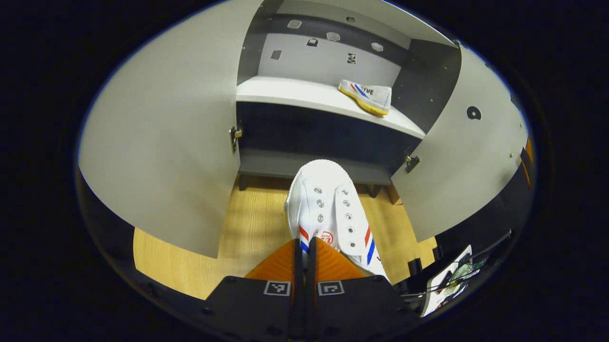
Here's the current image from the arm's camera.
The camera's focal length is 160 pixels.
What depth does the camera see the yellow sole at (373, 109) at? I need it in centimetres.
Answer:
29.3
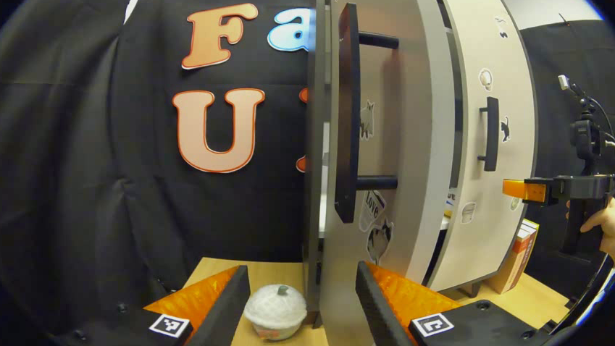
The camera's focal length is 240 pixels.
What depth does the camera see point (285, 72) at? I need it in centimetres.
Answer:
68.7
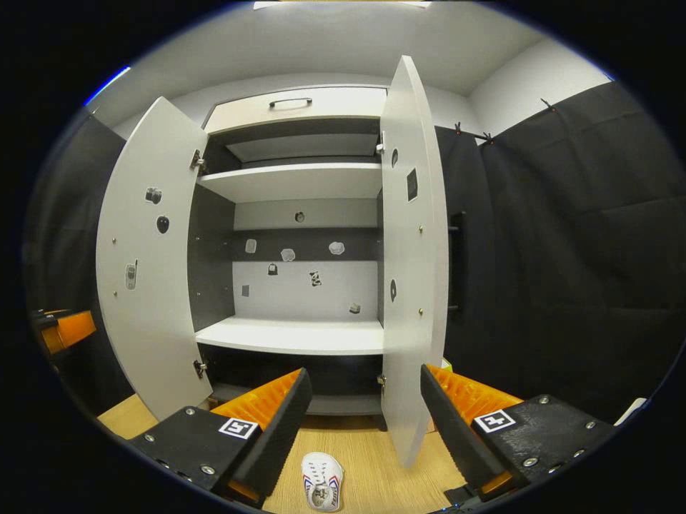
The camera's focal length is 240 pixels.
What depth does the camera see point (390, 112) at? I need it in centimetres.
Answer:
39.1
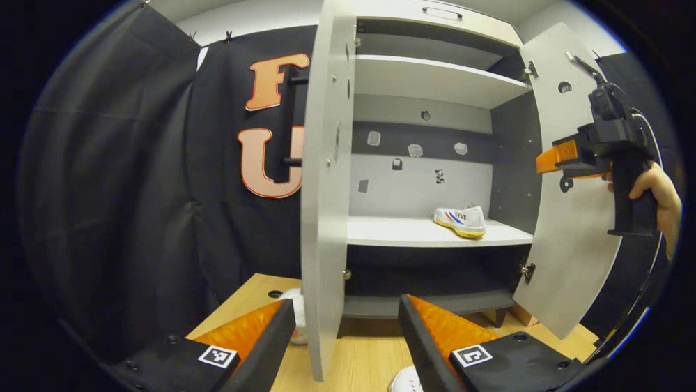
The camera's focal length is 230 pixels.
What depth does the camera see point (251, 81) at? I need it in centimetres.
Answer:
80.6
